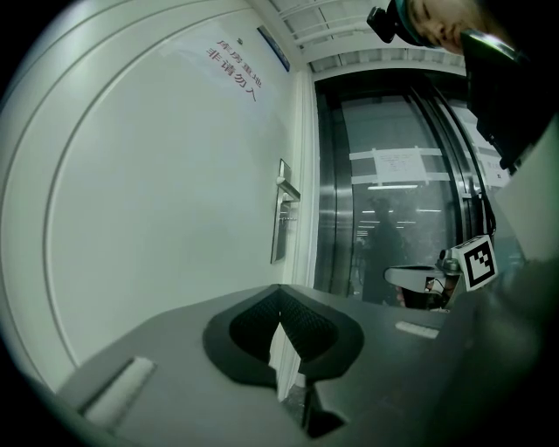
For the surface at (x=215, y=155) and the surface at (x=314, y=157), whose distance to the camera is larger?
the surface at (x=314, y=157)
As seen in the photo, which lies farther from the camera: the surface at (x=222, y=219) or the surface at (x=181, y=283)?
the surface at (x=222, y=219)
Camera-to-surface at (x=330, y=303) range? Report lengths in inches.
2.9 in
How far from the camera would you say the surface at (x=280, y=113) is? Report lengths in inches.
15.9 in
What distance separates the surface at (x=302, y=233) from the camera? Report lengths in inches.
18.4 in
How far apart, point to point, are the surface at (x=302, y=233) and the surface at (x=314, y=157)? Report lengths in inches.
13.9 in
